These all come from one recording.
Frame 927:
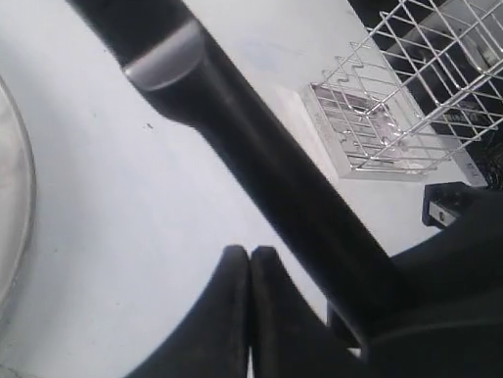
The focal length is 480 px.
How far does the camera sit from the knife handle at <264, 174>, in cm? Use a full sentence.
The z-distance from the camera to the knife handle at <264, 174> is 10.5 centimetres.
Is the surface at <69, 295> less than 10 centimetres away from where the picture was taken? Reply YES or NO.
NO.
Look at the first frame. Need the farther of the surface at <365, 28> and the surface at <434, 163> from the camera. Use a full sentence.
Depth comparison of the surface at <365, 28> and the surface at <434, 163>: the farther is the surface at <365, 28>.
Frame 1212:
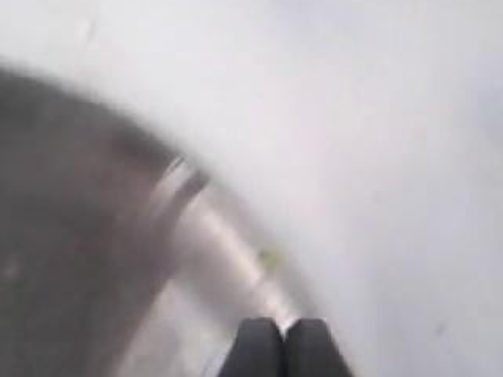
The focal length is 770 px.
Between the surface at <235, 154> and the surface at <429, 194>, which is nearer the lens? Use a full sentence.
Comparing how far the surface at <429, 194> and the surface at <235, 154> are from the camera, the nearer is the surface at <235, 154>.
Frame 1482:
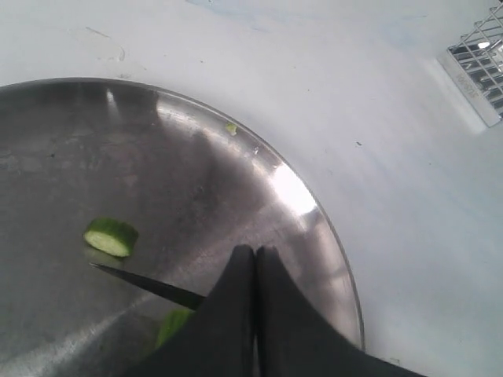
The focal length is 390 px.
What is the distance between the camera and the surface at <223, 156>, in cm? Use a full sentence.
Along the camera's viewing axis, the surface at <223, 156> is 26.8 centimetres out.
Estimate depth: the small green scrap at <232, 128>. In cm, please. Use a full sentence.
The z-distance from the camera to the small green scrap at <232, 128> is 26.9 centimetres.
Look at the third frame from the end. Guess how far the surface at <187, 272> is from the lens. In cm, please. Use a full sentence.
In camera coordinates, the surface at <187, 272> has a depth of 27.1 centimetres.
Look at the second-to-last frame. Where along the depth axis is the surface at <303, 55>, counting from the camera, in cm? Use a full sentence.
Looking through the camera, the surface at <303, 55> is about 34.9 centimetres away.
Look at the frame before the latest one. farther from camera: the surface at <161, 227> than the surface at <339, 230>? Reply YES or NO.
NO.
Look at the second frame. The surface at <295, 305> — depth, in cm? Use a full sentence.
The surface at <295, 305> is at a depth of 26.2 centimetres.
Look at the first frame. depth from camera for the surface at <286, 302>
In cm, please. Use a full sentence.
The surface at <286, 302> is at a depth of 9.0 centimetres.
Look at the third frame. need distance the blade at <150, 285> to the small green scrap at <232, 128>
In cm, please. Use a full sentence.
The straight-line distance between the blade at <150, 285> and the small green scrap at <232, 128> is 11.6 centimetres.
